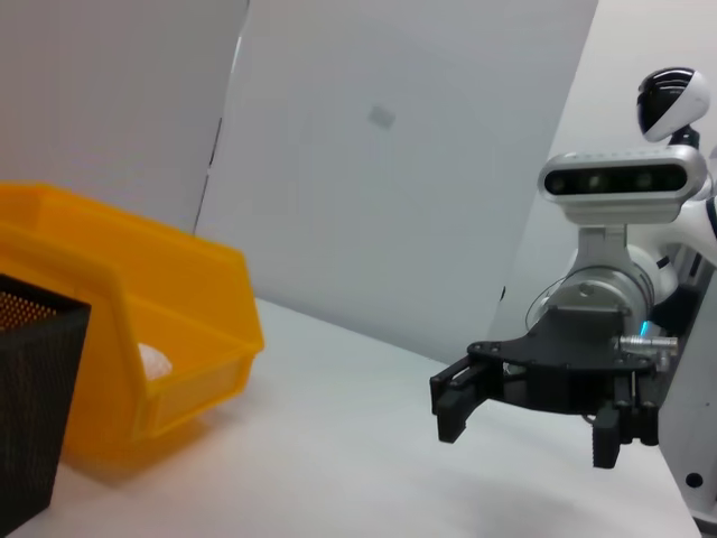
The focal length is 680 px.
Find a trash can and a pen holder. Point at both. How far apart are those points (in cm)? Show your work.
Trash can: at (167, 326), depth ≈ 49.9 cm
Pen holder: at (34, 391), depth ≈ 30.1 cm
Difference across the image ≈ 1.3 cm
Depth difference = 49.9 − 30.1 = 19.8 cm
Distance = √(difference across the image² + depth difference²) = √(1.3² + 19.8²) = 19.8 cm
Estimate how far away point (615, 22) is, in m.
2.41
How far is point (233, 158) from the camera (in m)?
0.86
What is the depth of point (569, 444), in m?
0.66
